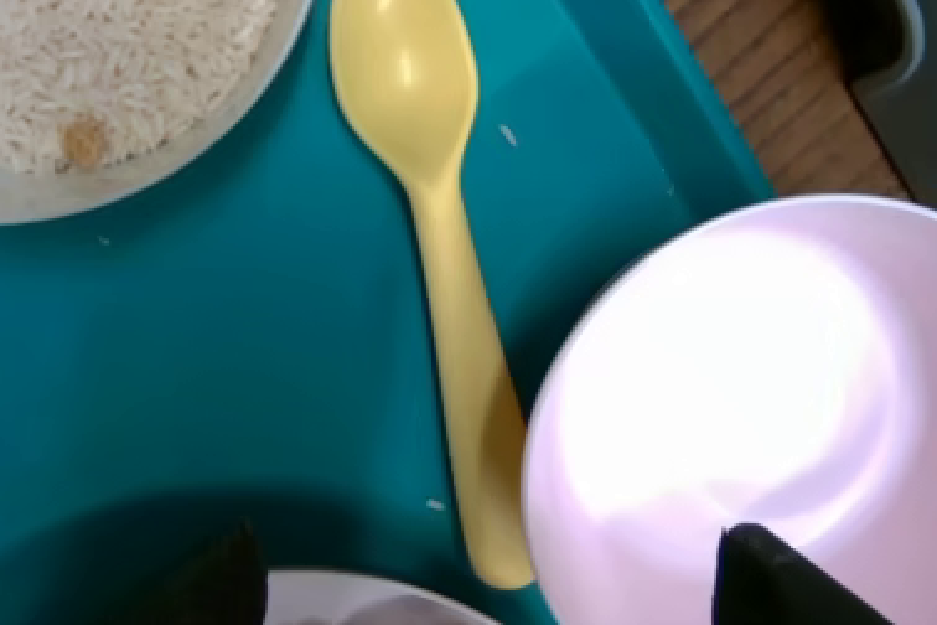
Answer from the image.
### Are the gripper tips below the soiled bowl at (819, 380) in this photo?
Yes

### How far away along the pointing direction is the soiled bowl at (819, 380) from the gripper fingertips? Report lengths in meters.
0.099 meters

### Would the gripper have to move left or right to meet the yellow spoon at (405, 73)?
Left

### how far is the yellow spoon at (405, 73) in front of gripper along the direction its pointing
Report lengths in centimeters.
11.4 centimeters

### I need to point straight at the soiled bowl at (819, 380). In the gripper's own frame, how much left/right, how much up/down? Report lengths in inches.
3.3 inches to the right and 1.7 inches down

